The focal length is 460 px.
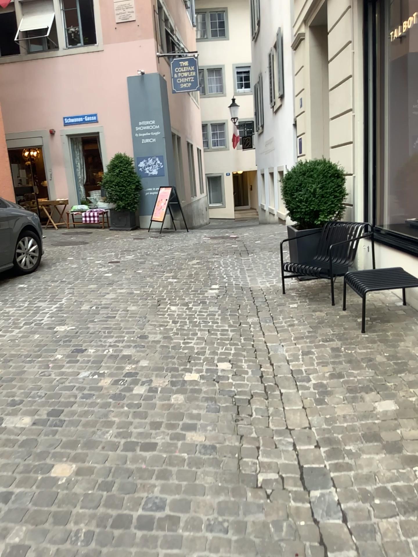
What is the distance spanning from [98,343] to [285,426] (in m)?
1.83

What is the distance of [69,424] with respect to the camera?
8.82ft

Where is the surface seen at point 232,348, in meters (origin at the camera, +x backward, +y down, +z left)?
(-3.77, 0.62, -0.20)

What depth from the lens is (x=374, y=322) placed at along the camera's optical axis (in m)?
4.08

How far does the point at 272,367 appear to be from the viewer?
3412 mm

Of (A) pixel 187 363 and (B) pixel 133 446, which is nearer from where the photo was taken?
(B) pixel 133 446

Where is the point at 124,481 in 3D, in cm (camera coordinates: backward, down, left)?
(-221, 100, 40)

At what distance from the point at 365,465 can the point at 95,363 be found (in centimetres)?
205

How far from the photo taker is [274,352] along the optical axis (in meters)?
3.66

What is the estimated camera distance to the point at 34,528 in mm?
1925

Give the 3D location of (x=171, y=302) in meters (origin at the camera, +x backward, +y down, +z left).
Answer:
(-4.94, 0.32, 0.38)

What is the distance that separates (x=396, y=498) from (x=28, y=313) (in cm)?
372

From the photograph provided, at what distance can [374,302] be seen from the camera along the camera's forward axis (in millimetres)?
4559

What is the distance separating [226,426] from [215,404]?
252 millimetres

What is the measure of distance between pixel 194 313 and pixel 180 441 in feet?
6.97

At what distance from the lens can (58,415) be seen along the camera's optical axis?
2781 millimetres

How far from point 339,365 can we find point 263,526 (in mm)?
1602

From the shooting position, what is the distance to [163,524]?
6.41 feet

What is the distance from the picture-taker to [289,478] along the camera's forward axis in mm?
2242
